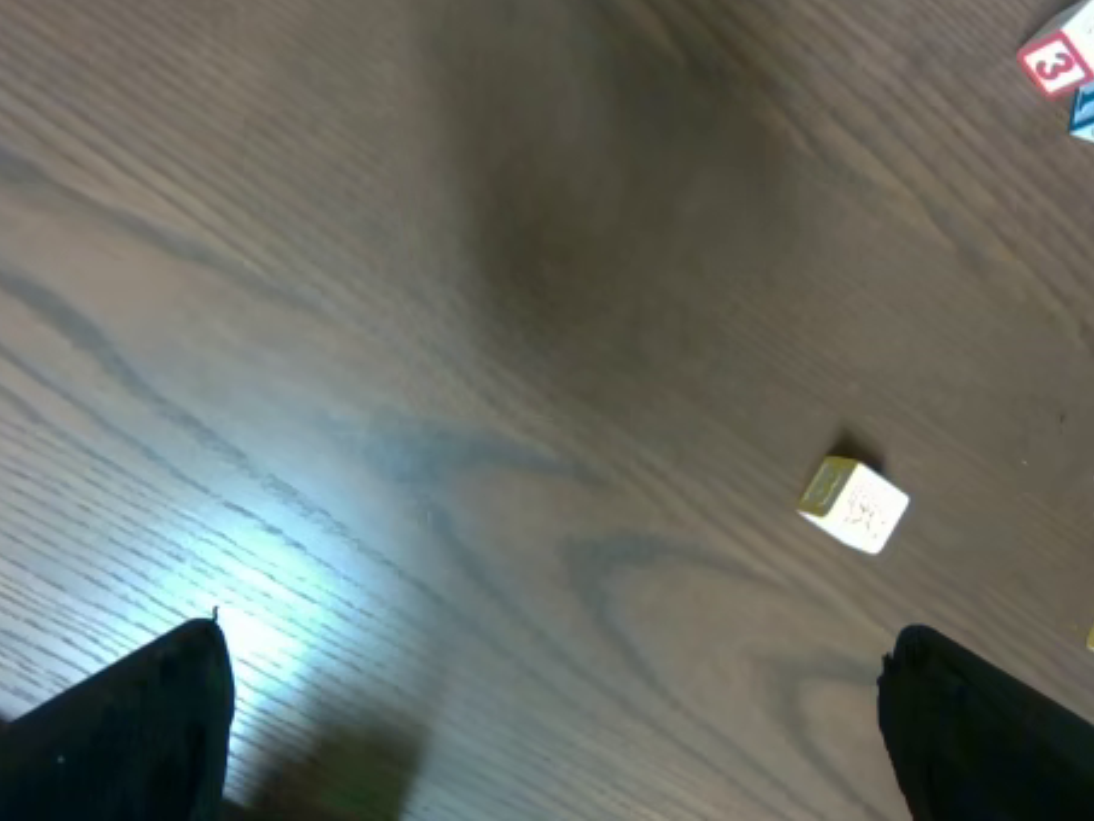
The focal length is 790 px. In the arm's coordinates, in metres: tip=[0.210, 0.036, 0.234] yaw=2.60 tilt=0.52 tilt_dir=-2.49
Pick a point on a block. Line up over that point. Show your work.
Block: pixel (851, 503)
Where the gripper would land: (438, 479)
Gap right in the image ~ 0.176 m
Gap up in the image ~ -0.010 m
Image right, in the arm's axes = (cos(yaw), sin(yaw)) = (cos(2.60), sin(2.60)) = (-0.857, 0.516)
Image up, in the arm's axes = (-sin(yaw), cos(yaw)) = (-0.516, -0.857)
Move = gap right * image right + gap up * image up = 0.176 * (-0.857, 0.516) + (-0.010) * (-0.516, -0.857) = (-0.146, 0.099) m
Goal = tip + move = (0.210, 0.036) + (-0.146, 0.099) = (0.064, 0.135) m
Distance to move = sqrt((-0.146)**2 + 0.099**2) = 0.176 m
Already lined up (within 0.02 m)? 0.176 >= 0.02, so no
